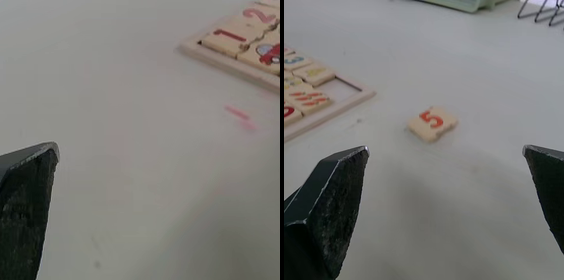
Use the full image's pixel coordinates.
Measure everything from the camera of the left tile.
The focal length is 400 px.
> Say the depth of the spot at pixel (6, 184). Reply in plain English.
The spot at pixel (6, 184) sits about 72 millimeters away.
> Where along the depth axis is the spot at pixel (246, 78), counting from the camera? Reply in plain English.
222 millimeters, roughly.
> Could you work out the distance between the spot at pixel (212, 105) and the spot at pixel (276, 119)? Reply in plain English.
Estimated: 33 millimeters.
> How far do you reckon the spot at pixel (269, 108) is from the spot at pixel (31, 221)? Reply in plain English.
152 millimeters
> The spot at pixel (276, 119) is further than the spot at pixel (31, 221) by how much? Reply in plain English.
114 millimeters behind.
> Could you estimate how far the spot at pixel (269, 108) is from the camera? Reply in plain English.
Estimated at 204 millimeters.
